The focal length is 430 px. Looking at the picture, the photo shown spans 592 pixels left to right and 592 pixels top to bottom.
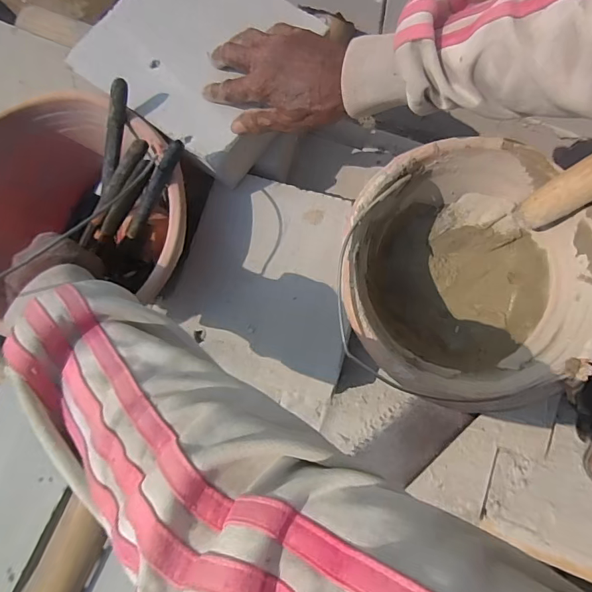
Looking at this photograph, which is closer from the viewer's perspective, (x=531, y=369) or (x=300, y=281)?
(x=531, y=369)

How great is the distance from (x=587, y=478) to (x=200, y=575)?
529 millimetres

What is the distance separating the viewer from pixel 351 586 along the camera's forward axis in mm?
156

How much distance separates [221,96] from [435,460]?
1.526ft

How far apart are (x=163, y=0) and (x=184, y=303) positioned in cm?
34.1

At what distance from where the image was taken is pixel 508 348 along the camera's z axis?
461mm

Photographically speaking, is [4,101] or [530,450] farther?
[4,101]

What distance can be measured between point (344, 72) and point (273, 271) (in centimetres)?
23.0

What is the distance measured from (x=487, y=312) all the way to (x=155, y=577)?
1.418 feet

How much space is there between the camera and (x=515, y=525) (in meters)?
0.534

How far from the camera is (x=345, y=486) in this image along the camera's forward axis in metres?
0.194

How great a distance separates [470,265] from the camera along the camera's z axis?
50.5cm

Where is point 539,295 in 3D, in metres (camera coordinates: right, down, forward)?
(0.266, -0.004, 0.450)

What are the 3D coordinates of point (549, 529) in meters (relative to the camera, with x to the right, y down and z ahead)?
(0.301, 0.266, 0.532)

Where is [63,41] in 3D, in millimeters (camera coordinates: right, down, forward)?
(-351, -391, 630)

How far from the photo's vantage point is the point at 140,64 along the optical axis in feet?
1.443

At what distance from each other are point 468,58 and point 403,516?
275 millimetres

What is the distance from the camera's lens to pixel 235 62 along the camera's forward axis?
379 mm

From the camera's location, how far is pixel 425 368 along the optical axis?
419 millimetres

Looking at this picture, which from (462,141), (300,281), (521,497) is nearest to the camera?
(462,141)

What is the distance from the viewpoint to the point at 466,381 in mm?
404

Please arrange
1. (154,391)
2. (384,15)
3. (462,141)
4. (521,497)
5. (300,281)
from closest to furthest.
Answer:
(154,391), (462,141), (300,281), (521,497), (384,15)

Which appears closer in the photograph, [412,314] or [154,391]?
[154,391]
